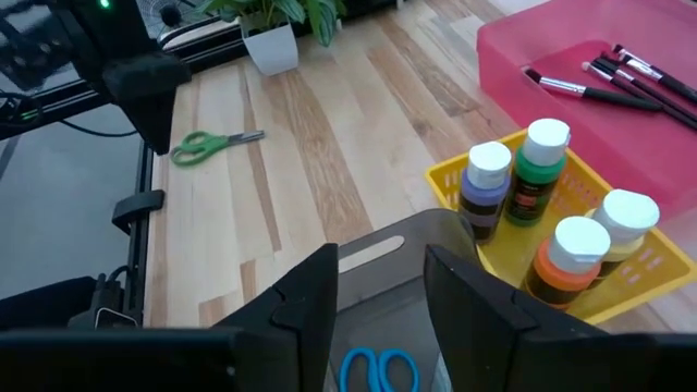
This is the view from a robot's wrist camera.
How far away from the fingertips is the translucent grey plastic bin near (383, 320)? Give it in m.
About 0.196 m.
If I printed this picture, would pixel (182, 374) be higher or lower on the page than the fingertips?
Lower.
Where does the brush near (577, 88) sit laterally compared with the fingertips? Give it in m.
0.238 m right.
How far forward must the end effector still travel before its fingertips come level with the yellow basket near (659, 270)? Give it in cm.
About 10.6 cm.
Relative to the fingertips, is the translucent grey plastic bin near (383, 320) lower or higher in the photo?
Lower.
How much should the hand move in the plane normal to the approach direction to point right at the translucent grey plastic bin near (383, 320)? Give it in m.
0.017 m right, then 0.139 m down.
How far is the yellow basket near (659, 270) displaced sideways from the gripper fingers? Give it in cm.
19.6 cm right.
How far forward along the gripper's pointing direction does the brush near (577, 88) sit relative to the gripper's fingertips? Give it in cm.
About 30.5 cm.
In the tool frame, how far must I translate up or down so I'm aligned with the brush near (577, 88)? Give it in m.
0.031 m up.
